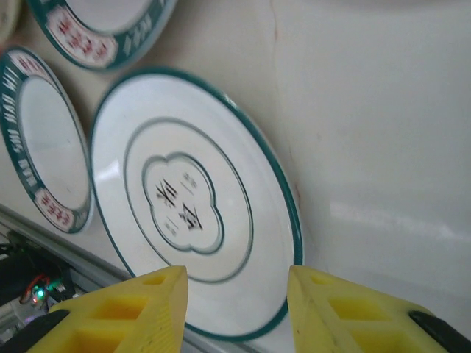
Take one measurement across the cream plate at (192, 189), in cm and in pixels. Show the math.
Real span ≈ 17.2 cm
Edge pixels: (131, 74), (261, 334)
Apparent span = sqrt((261 - 131)^2 + (334 - 74)^2) = 291 px
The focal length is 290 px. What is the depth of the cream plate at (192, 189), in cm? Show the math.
Distance = focal length * real span / apparent span = 290 * 17.2 / 291 = 17.1 cm
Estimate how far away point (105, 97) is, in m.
0.191
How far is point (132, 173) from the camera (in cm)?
22.2
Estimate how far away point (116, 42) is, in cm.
17.7
